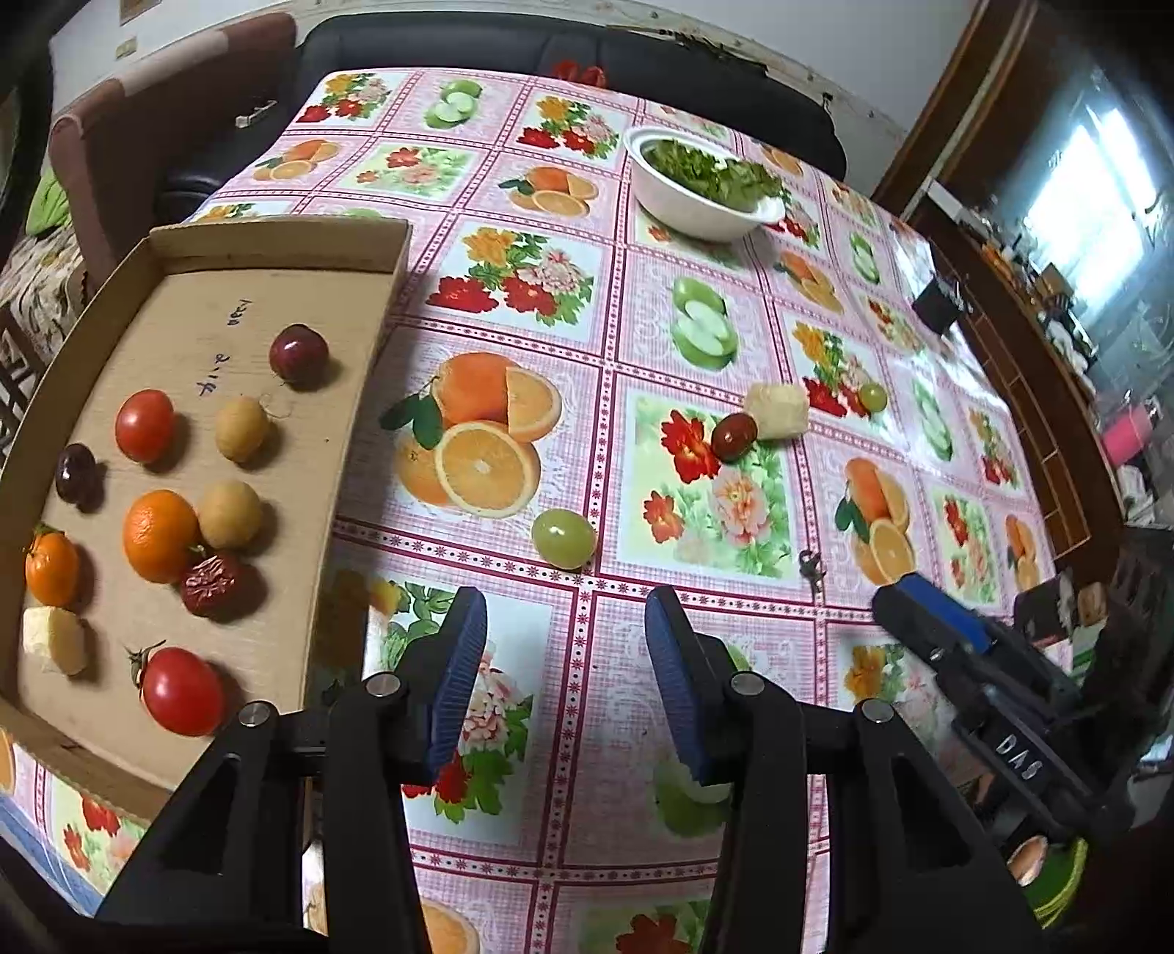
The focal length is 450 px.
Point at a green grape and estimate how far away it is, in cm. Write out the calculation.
Location: (563, 537)
Endpoints: (530, 528), (594, 549)
Span in the image = sqrt((594 - 530)^2 + (549 - 528)^2) = 67 px
Actual span ≈ 2.6 cm
Depth = focal length * actual span / span in the image = 450 * 2.6 / 67 = 17.5 cm
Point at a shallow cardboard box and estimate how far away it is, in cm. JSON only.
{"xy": [279, 243], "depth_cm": 20.6}
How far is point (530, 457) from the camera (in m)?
0.20
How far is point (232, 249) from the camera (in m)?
0.20
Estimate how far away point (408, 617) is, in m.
0.16
